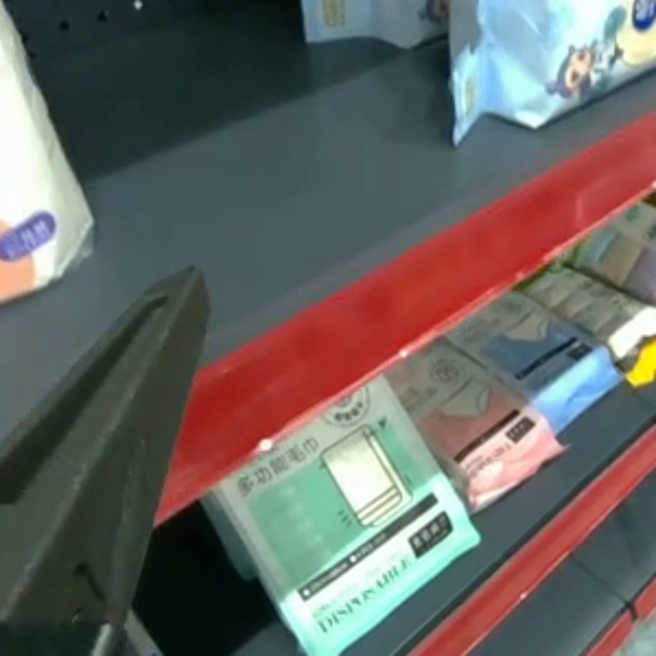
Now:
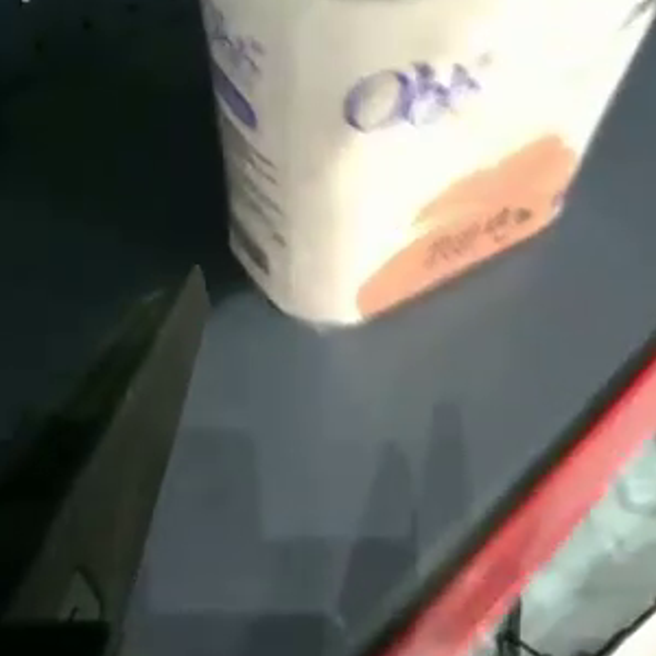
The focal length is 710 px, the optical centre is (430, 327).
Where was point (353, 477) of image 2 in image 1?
out of view
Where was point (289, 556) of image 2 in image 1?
out of view
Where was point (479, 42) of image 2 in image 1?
out of view
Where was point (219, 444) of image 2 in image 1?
out of view
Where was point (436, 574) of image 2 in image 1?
out of view
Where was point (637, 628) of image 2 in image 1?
out of view
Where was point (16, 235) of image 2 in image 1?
out of view
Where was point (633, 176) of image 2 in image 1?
[183, 230]
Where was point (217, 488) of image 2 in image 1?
out of view
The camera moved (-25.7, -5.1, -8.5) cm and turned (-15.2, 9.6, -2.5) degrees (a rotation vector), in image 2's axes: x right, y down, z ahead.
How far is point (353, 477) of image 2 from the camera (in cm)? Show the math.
Same point in image 1: out of view, so can't triangulate
Estimated depth ~ 25.9 cm
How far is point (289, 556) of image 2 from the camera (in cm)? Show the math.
Same point in image 1: out of view, so can't triangulate
Estimated depth ~ 24.2 cm
